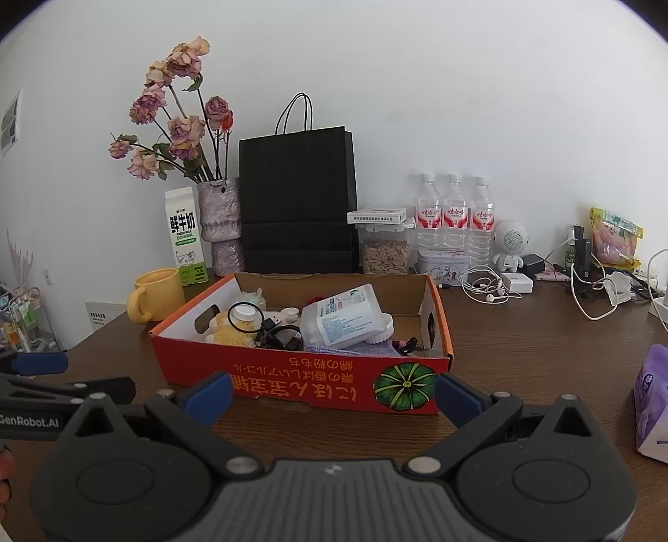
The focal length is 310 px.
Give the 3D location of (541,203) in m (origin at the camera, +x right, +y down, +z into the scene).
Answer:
(0.507, -0.240, 0.612)

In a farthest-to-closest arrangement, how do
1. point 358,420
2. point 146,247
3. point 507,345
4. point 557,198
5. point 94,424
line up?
point 146,247
point 557,198
point 507,345
point 358,420
point 94,424

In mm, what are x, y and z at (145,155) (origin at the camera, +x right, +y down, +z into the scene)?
(-427, -329, 550)

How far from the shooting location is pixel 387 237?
24.25 inches

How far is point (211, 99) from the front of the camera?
1.654 feet

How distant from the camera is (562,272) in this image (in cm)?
61.5

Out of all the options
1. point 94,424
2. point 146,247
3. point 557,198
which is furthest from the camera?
point 146,247

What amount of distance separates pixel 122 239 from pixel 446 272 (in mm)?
1045

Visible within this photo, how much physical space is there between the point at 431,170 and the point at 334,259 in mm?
310

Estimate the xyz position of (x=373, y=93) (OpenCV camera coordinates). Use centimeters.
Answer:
(8.9, -48.7, 60.4)

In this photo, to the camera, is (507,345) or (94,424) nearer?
(94,424)

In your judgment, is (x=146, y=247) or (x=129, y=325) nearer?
(x=129, y=325)

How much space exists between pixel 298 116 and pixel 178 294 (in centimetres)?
49.7

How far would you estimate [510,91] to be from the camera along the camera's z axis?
1.723 feet

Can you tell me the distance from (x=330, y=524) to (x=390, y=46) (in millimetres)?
826

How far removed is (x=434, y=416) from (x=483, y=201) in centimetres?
53.1

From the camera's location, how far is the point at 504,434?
7.2 cm

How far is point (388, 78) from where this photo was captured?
582 millimetres

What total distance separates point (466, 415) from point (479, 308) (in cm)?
46.1

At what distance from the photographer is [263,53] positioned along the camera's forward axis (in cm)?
60.1

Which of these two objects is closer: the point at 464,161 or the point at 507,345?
the point at 507,345

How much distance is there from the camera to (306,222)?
647 mm

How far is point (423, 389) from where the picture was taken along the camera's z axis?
0.888ft
